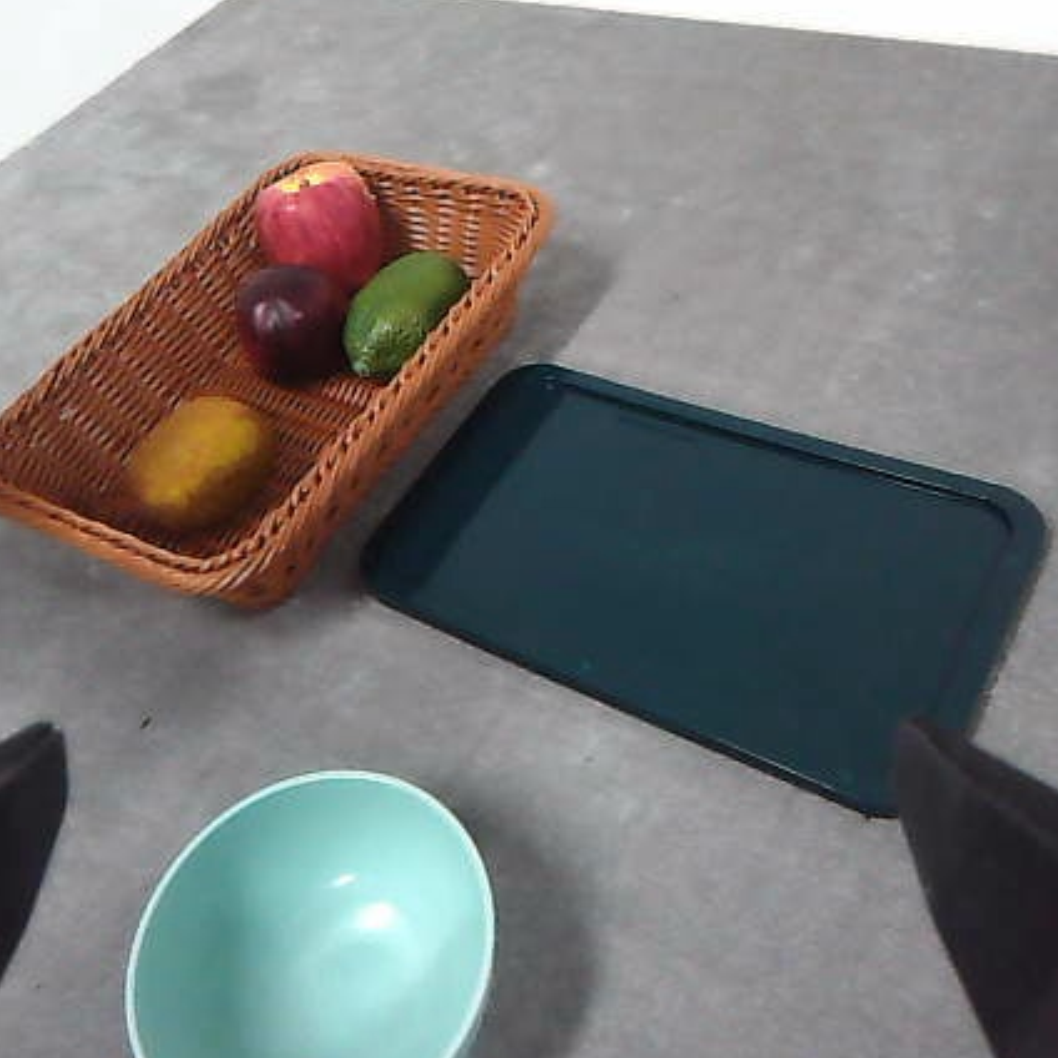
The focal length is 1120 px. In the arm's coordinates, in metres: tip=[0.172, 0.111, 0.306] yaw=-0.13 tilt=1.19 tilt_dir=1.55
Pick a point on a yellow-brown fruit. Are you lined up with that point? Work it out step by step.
Yellow-brown fruit: at (200, 462)
Going straight down, the gripper lands: below the picture
Gap right in the picture ≈ -0.189 m
Gap up in the picture ≈ 0.316 m
Picture right, in the arm's axes = (cos(yaw), sin(yaw)) = (cos(-0.13), sin(-0.13)) = (0.992, -0.130)
Picture up, in the arm's axes = (-sin(yaw), cos(yaw)) = (0.130, 0.992)
Move = gap right × picture right + gap up × picture up = -0.189 × (0.992, -0.130) + 0.316 × (0.130, 0.992) = (-0.146, 0.338) m
Goal = tip + move = (0.172, 0.111) + (-0.146, 0.338) = (0.026, 0.449) m
Length of the move = √((-0.146)² + 0.338²) = 0.368 m
Lined up (within 0.02 m)? 0.368 ≥ 0.02, so no
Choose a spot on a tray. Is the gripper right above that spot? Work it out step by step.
Tray: at (709, 577)
Going straight down, the gripper lands: below the picture
Gap right in the picture ≈ 0.034 m
Gap up in the picture ≈ 0.251 m
Picture right, in the arm's axes = (cos(yaw), sin(yaw)) = (cos(-0.13), sin(-0.13)) = (0.992, -0.130)
Picture up, in the arm's axes = (-sin(yaw), cos(yaw)) = (0.130, 0.992)
Move = gap right × picture right + gap up × picture up = 0.034 × (0.992, -0.130) + 0.251 × (0.130, 0.992) = (0.066, 0.245) m
Goal = tip + move = (0.172, 0.111) + (0.066, 0.245) = (0.238, 0.356) m
Length of the move = √(0.066² + 0.245²) = 0.254 m
Lined up (within 0.02 m)? 0.254 ≥ 0.02, so no
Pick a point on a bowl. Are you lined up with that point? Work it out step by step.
Bowl: at (310, 936)
Going straight down, the gripper lands: below the picture
Gap right in the picture ≈ -0.128 m
Gap up in the picture ≈ 0.110 m
Picture right, in the arm's axes = (cos(yaw), sin(yaw)) = (cos(-0.13), sin(-0.13)) = (0.992, -0.130)
Picture up, in the arm's axes = (-sin(yaw), cos(yaw)) = (0.130, 0.992)
Move = gap right × picture right + gap up × picture up = -0.128 × (0.992, -0.130) + 0.110 × (0.130, 0.992) = (-0.113, 0.126) m
Goal = tip + move = (0.172, 0.111) + (-0.113, 0.126) = (0.059, 0.237) m
Length of the move = √((-0.113)² + 0.126²) = 0.169 m
Lined up (within 0.02 m)? 0.169 ≥ 0.02, so no
